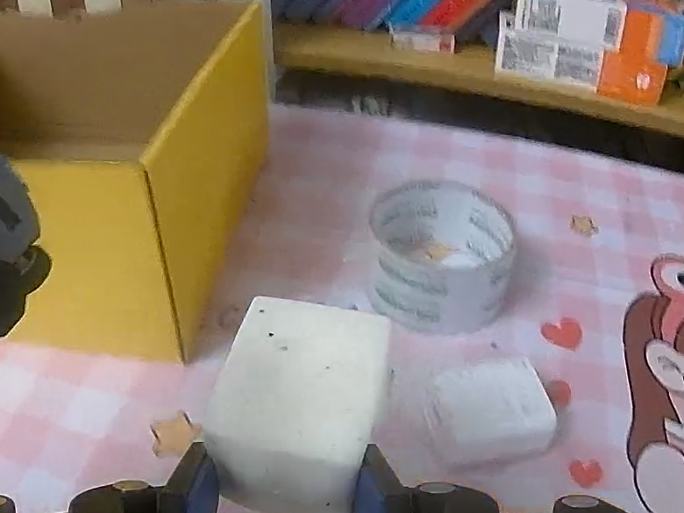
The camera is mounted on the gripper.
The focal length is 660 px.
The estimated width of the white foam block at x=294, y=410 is 3.6 cm.
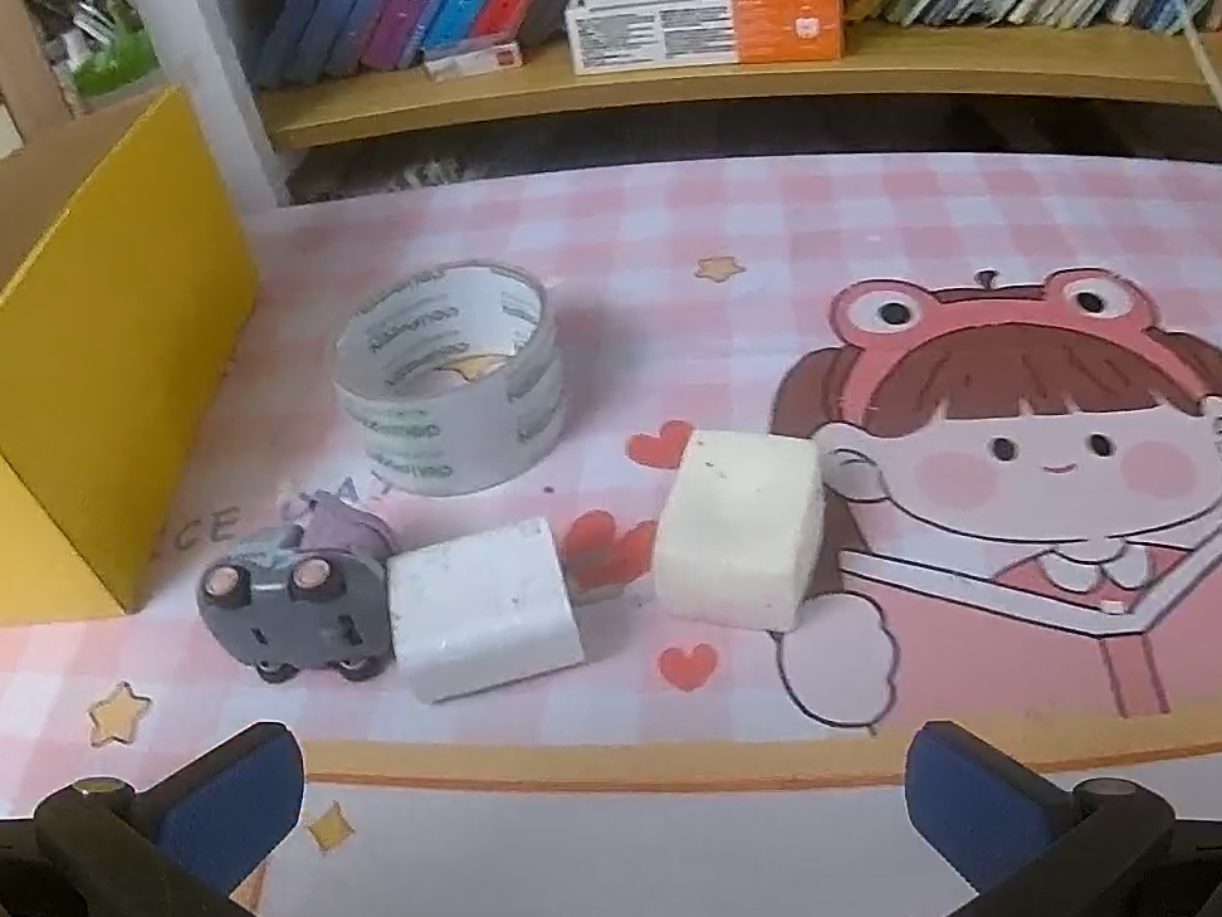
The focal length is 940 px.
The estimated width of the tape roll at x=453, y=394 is 7.7 cm.
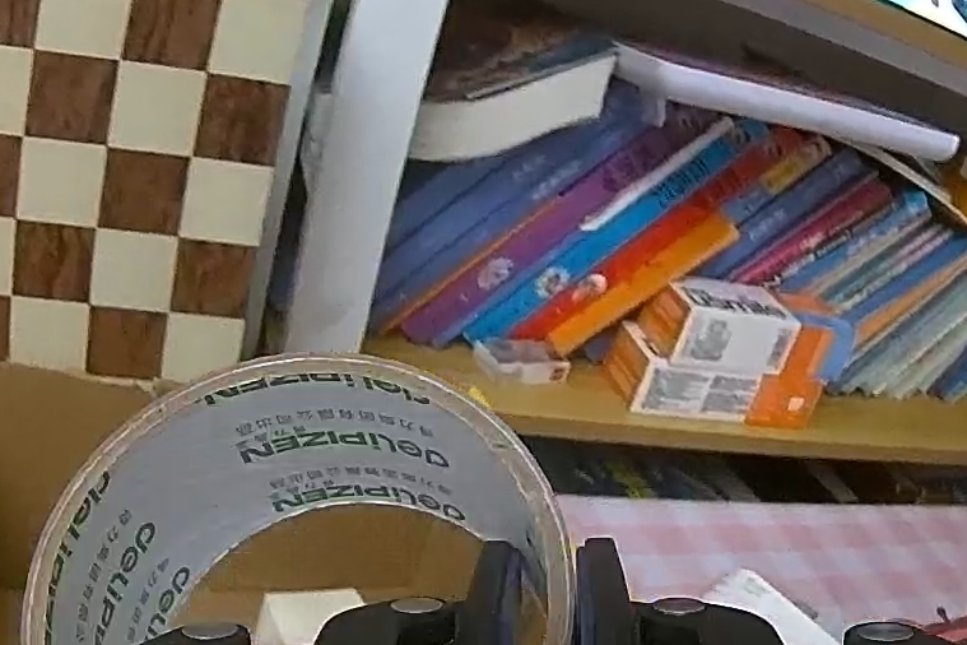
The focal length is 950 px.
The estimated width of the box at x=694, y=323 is 5.8 cm.
